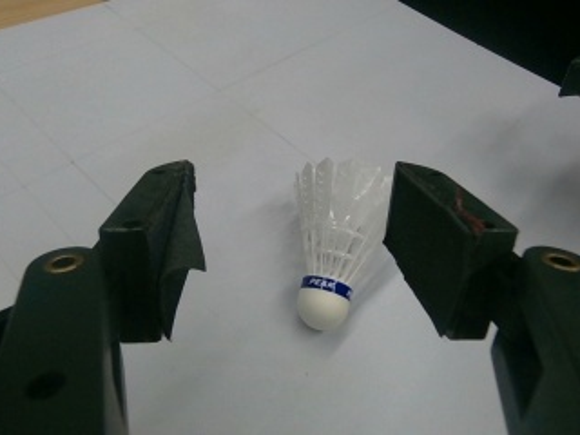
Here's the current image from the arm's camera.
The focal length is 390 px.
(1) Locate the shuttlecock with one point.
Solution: 330,245
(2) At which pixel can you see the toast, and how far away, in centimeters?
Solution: Not in the image.
